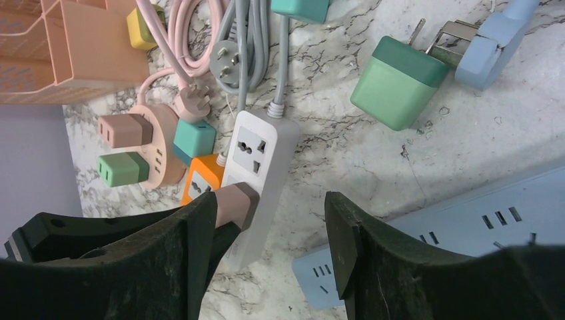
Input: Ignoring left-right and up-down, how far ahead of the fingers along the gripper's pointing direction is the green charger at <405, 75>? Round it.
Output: 6 centimetres.
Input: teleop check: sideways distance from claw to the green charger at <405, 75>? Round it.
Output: I'd say 8 centimetres right.
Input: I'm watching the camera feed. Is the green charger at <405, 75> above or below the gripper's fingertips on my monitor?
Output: In the frame, the green charger at <405, 75> is above the gripper's fingertips.
